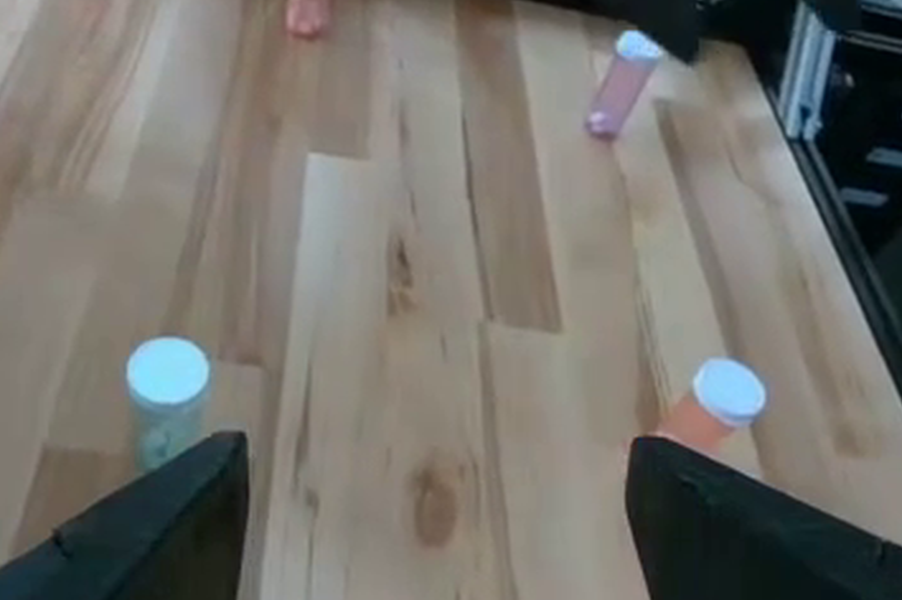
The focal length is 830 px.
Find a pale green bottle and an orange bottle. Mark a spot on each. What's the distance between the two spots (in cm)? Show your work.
Pale green bottle: pixel (166, 397), depth ≈ 26.5 cm
Orange bottle: pixel (717, 405), depth ≈ 31.3 cm
Difference in the image plane ≈ 19.8 cm
Depth difference = 31.3 - 26.5 = 4.8 cm
Total distance = √(difference in the image plane² + depth difference²) = √(19.8² + 4.8²) = 20.4 cm
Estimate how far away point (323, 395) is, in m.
0.350
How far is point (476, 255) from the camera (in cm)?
41.9
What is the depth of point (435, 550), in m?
0.318
